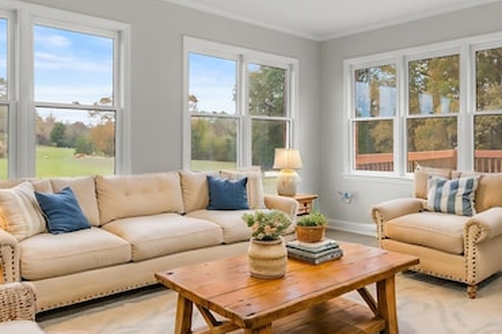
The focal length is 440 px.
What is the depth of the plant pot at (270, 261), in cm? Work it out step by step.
Edge pixels: (267, 240), (267, 279)
Physical size ≈ 20.8 cm
Size in pixels = 279 − 240 = 39 px
Distance from the camera = focal length × physical size / size in pixels = 440 × 20.8 / 39 = 234.7 cm
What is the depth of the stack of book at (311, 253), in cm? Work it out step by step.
Edge pixels: (287, 252), (342, 251)
Physical size ≈ 33.6 cm
Size in pixels = √((342 − 287)² + (252 − 251)²) = 55 px
Distance from the camera = focal length × physical size / size in pixels = 440 × 33.6 / 55 = 268.8 cm
